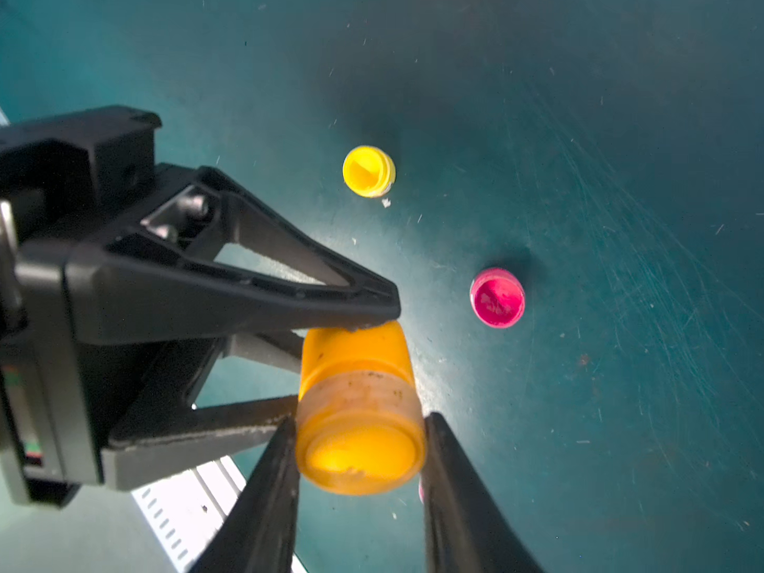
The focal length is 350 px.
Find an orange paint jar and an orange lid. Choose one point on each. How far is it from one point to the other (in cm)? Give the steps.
Orange paint jar: at (362, 462), depth ≈ 8.8 cm
Orange lid: at (351, 350), depth ≈ 10.5 cm
Gap across the image ≈ 2.1 cm
Depth gap = 10.5 - 8.8 = 1.7 cm
Straight-line distance = √(gap across the image² + depth gap²) = √(2.1² + 1.7²) = 2.7 cm
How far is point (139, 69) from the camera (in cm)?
35.0
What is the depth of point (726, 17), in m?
0.20
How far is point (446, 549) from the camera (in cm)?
7.8
